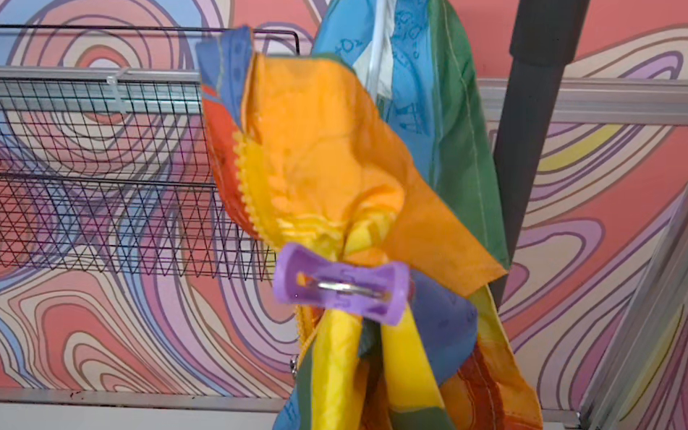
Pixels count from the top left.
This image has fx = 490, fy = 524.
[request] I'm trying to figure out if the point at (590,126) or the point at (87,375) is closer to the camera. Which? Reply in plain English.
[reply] The nearer one is the point at (590,126).
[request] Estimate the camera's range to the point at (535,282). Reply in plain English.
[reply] About 60.9 centimetres.
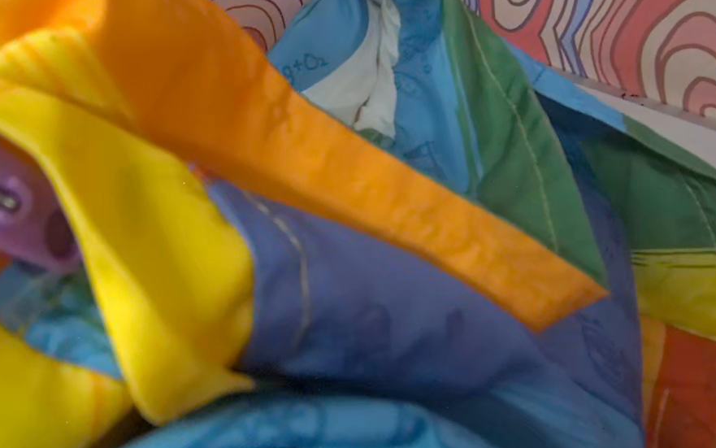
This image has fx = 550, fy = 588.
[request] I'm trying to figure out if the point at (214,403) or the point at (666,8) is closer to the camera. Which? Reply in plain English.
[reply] The nearer one is the point at (214,403).
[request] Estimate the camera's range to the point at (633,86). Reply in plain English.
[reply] About 65.1 centimetres.
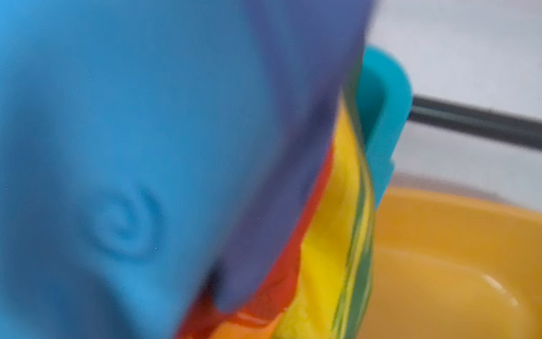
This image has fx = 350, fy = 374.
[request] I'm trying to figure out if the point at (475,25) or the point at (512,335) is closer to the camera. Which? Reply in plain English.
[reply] The nearer one is the point at (512,335).
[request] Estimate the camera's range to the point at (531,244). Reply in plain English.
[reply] About 24.5 centimetres.
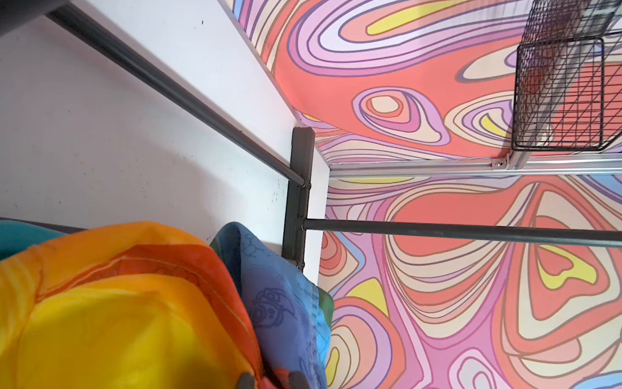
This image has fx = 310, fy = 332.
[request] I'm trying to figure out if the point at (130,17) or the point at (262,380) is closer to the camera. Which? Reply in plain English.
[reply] The nearer one is the point at (262,380).
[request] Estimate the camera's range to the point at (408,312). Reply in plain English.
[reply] About 80.7 centimetres.
